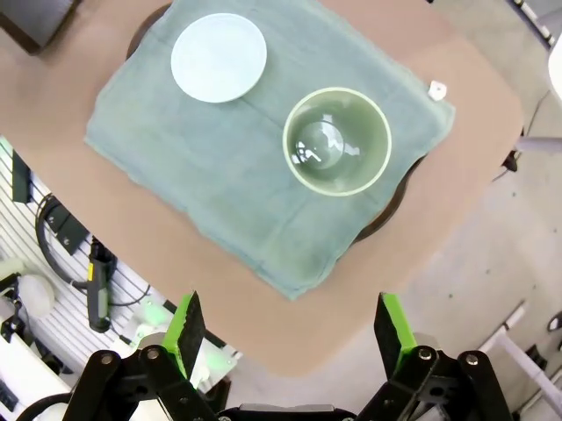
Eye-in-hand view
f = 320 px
the depth at the spot at pixel x=551, y=233?
Answer: around 50.2 in
Work out whether the spot at pixel x=134, y=177 or the spot at pixel x=140, y=384 is the more distant one.
Answer: the spot at pixel x=134, y=177
The spot at pixel x=61, y=292 vs the spot at pixel x=299, y=63: is the first one nearer the camera?
Answer: no
Depth reading at the spot at pixel x=332, y=187?
Answer: around 10.6 in
Tell me how far into the scene the spot at pixel x=61, y=267 sits, measured from the camera.
Answer: around 24.2 in
In three-dimensional space, how far apart are the spot at pixel x=134, y=177 and the spot at pixel x=61, y=292?
Answer: around 17.7 in
